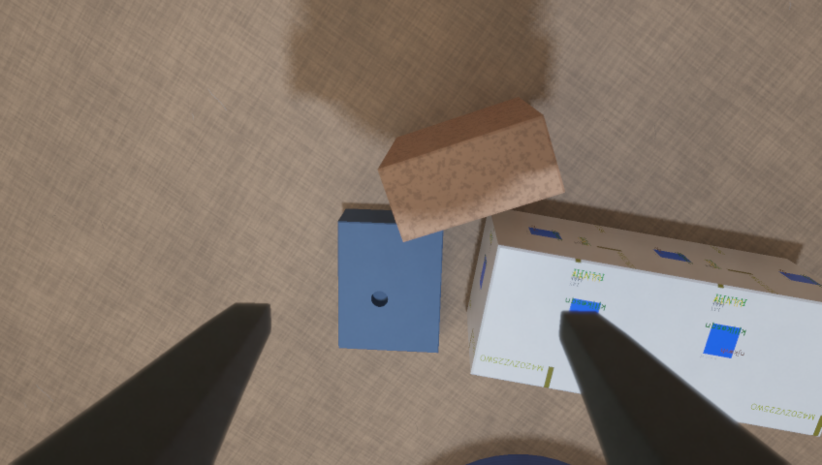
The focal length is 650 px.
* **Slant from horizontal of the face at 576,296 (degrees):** 0
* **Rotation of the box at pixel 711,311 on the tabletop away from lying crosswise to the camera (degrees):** 10
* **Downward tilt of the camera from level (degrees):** 74
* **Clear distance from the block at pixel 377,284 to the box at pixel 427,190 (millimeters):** 9
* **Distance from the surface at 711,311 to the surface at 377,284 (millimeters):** 139
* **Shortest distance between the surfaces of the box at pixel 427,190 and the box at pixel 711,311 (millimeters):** 17
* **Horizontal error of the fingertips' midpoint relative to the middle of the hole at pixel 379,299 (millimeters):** 63
